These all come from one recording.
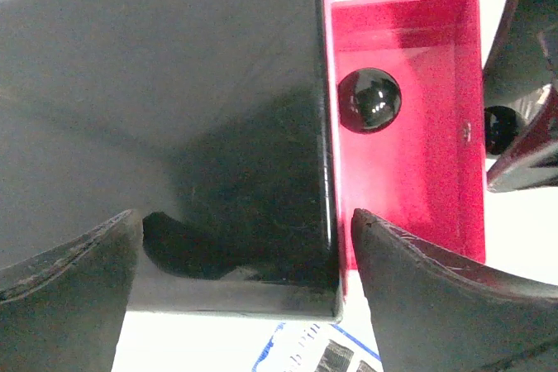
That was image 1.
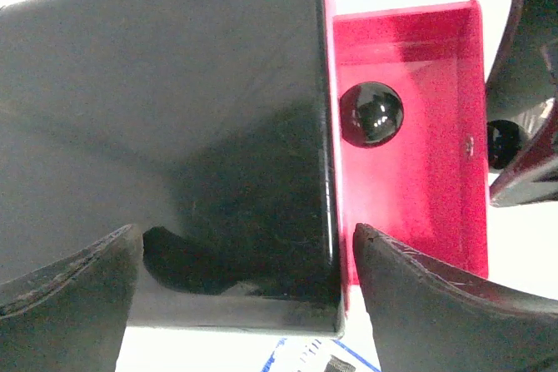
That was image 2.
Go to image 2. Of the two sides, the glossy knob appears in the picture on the right.
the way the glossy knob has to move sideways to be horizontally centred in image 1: left.
